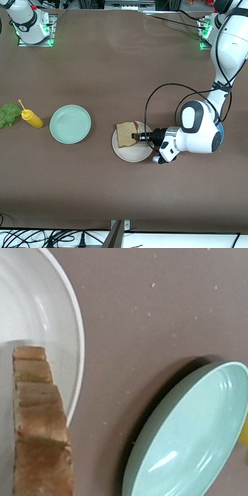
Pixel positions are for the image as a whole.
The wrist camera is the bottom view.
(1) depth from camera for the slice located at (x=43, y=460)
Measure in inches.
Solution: Maybe 5.0 inches.
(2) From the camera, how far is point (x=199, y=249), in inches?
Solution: Point (x=199, y=249) sits about 14.2 inches away.
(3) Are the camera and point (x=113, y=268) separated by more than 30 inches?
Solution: no
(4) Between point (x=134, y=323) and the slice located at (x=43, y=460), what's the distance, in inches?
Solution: 8.7 inches or so.
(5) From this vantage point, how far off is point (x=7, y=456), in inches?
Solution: That's 10.4 inches.
